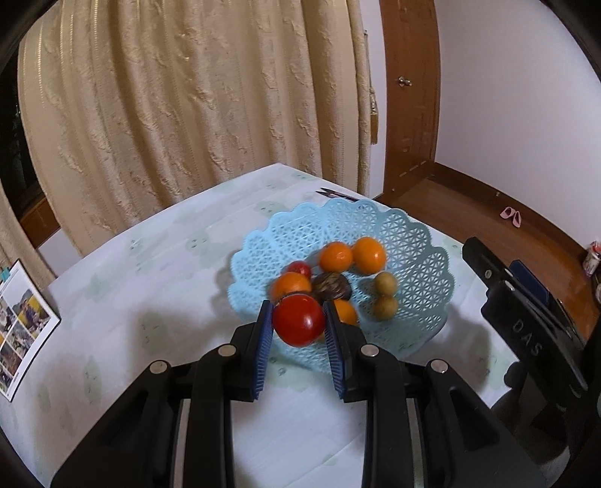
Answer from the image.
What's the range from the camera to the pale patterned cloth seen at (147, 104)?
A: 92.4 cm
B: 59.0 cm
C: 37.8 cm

C

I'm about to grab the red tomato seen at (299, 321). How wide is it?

2.6 cm

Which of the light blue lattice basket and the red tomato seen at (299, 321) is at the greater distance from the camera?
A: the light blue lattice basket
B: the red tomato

A

